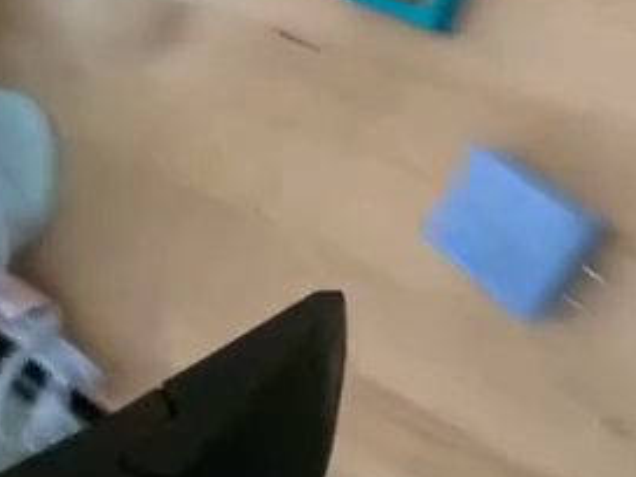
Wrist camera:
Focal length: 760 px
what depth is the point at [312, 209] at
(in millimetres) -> 370 mm
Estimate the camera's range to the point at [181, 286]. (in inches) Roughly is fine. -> 17 in
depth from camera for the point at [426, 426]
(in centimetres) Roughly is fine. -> 33 cm
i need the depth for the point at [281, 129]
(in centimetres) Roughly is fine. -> 38 cm
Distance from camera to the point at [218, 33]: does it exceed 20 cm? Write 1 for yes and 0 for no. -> 1
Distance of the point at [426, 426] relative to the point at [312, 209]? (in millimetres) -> 114 mm
